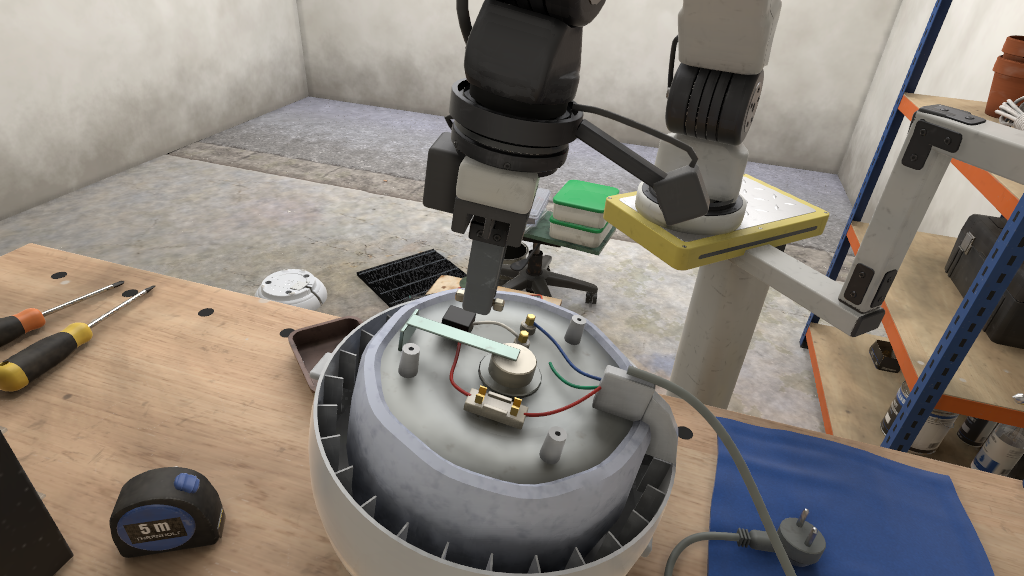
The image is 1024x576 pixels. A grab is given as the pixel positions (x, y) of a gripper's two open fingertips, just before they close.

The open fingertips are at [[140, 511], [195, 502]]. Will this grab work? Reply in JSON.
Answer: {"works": false, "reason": "too_narrow"}

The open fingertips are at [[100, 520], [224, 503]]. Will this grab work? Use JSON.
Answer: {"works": true}

